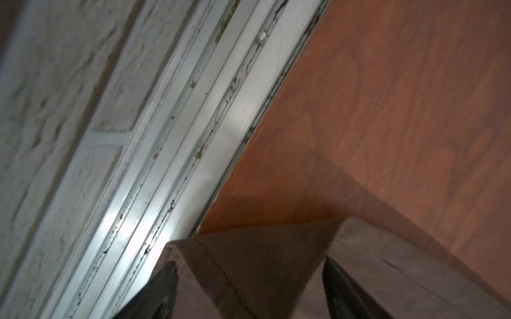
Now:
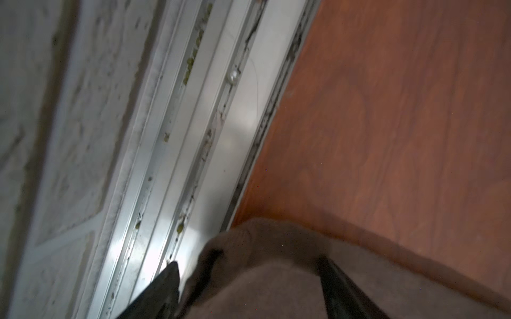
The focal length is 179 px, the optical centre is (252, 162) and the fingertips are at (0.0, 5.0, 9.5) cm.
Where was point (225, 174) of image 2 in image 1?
[244, 113]
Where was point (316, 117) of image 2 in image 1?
[322, 74]
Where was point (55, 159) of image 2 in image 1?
[123, 62]
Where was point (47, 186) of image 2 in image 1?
[113, 82]
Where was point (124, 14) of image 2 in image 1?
out of view
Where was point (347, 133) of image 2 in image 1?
[343, 90]
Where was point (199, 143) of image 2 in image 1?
[225, 87]
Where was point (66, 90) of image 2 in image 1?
[144, 9]
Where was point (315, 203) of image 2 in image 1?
[311, 140]
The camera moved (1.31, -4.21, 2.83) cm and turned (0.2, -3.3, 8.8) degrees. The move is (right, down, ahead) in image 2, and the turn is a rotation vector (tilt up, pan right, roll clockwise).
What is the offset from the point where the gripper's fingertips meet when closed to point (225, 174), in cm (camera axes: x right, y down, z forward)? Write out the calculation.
Same point in image 1: (244, 113)
Lens distortion: small
With the camera's turn undone = (244, 113) rotated by (-0.2, 3.3, -8.8) degrees = (247, 115)
Parallax in y = 115 - 174 = -59 px
Pixels from centre = 115 - 162 = -47 px
Depth = (focal length * move down - pixels from centre * move ahead) / parallax = (179 * (-4.21) - (-47) * 2.83) / (-59) = (-753.59 - (-133.01)) / (-59) = -620.58 / (-59) = 10.5 cm
Right of the camera = (x - centre x) * depth / focal length = (225 - 252) * 10.5 / 179 = -1.6 cm
Down from the camera = (y - centre y) * depth / focal length = (174 - 162) * 10.5 / 179 = 0.7 cm
From the fingertips = (right, down, depth) - fingertips = (-1.6, 0.7, 10.5) - (0.0, 5.0, 9.5) = (-1.6, -4.3, 1.0) cm
Between the fingers? no
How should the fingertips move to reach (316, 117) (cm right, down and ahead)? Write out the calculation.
Same point in image 1: (322, 74)
Lens distortion: small, but non-square pixels can throw off triangulation
Depth: about 9.3 cm
Right of the camera: about 3.3 cm
Down from the camera: about -2.2 cm
From the fingertips = (right, down, depth) - fingertips = (3.3, -2.2, 9.3) - (0.0, 5.0, 9.5) = (3.3, -7.2, -0.2) cm
Between the fingers? no
